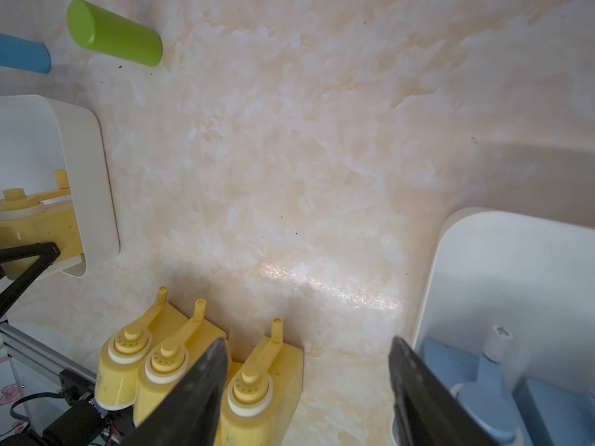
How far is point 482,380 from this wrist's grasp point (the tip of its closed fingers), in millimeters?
130

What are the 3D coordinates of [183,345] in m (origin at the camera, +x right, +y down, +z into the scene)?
(-0.106, 0.106, 0.241)

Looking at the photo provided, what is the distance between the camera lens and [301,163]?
20.6 centimetres

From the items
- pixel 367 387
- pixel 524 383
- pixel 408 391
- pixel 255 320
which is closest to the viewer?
pixel 408 391

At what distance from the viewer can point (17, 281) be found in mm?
237

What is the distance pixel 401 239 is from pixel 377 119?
8.6 centimetres

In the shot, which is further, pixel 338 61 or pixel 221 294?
pixel 221 294

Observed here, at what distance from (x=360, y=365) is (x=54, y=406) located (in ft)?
1.928

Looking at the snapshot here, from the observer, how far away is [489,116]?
15.0 cm

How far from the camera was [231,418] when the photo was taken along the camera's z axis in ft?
0.623

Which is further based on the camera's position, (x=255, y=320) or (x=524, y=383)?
(x=255, y=320)

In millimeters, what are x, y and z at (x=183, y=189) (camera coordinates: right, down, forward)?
(-117, -33, 262)

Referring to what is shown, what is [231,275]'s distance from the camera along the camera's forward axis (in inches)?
10.50

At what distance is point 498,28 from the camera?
0.452 ft

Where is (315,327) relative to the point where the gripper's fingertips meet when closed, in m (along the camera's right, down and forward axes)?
(0.013, 0.046, 0.146)

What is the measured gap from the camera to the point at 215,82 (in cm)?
21.8

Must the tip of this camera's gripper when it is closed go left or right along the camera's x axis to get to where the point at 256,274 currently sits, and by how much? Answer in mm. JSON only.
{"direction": "left", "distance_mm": 45}

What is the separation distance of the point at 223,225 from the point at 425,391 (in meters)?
0.217

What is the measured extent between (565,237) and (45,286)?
25.51 inches

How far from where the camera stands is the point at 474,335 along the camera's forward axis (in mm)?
184

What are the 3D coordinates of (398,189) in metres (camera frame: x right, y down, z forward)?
(0.075, -0.024, 0.182)

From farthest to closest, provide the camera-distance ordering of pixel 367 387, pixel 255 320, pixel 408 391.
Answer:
pixel 255 320 > pixel 367 387 > pixel 408 391

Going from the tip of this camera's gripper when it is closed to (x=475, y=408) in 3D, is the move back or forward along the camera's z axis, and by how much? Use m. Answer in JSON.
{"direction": "forward", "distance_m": 0.038}

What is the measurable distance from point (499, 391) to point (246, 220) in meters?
0.217

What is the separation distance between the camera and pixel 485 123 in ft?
0.497

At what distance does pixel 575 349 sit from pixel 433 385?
0.171 m
